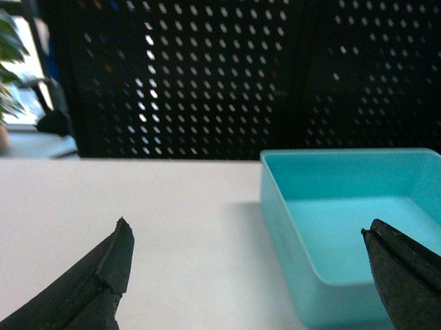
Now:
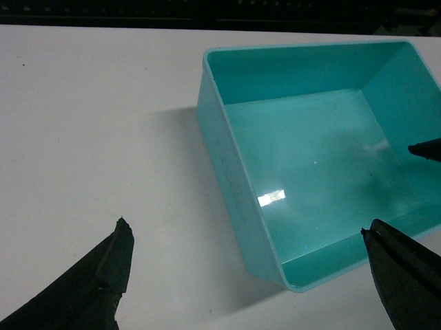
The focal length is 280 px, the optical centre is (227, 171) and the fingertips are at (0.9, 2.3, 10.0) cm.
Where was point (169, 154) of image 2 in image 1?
[237, 225]
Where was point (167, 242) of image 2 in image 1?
[228, 285]
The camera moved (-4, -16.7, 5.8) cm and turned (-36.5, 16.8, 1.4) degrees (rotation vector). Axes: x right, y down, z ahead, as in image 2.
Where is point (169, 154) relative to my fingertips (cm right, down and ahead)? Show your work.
Match in image 1: (237, 225)
Lens distortion: small
Corrected for the turn = (237, 225) rotated by (36.5, -16.8, -1.4) degrees = (146, 35)
Shift in y = 35 - 154 = -119 px
Pixels from centre = 35 - 171 = -136 px
Depth = (focal length * move down - pixels from centre * move ahead) / shift = (280 * (-16.7) - (-136) * 5.8) / (-119) = (-4676 - (-788.8)) / (-119) = -3887.2 / (-119) = 32.7 cm
Right of the camera = (x - centre x) * depth / focal length = (169 - 227) * 32.7 / 280 = -6.8 cm
Down from the camera = (y - centre y) * depth / focal length = (154 - 171) * 32.7 / 280 = -2.0 cm
From the fingertips = (right, down, depth) - fingertips = (-6.8, -2.0, 32.7) - (0.9, 2.3, 10.0) = (-7.7, -4.3, 22.7) cm
Would the fingertips close on that exact spot? no
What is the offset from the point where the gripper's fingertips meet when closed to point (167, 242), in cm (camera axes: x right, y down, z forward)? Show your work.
Match in image 1: (228, 285)
Lens distortion: small
Corrected for the turn = (228, 285) rotated by (36.5, -16.8, -1.4) degrees = (143, 100)
Shift in y = 100 - 242 = -142 px
Pixels from centre = 100 - 171 = -71 px
Depth = (focal length * move down - pixels from centre * move ahead) / shift = (280 * (-16.7) - (-71) * 5.8) / (-142) = (-4676 - (-411.8)) / (-142) = -4264.2 / (-142) = 30.0 cm
Right of the camera = (x - centre x) * depth / focal length = (167 - 227) * 30.0 / 280 = -6.4 cm
Down from the camera = (y - centre y) * depth / focal length = (242 - 171) * 30.0 / 280 = 7.6 cm
From the fingertips = (right, down, depth) - fingertips = (-6.4, 7.6, 30.0) - (0.9, 2.3, 10.0) = (-7.3, 5.3, 20.0) cm
Would the fingertips close on that exact spot? no
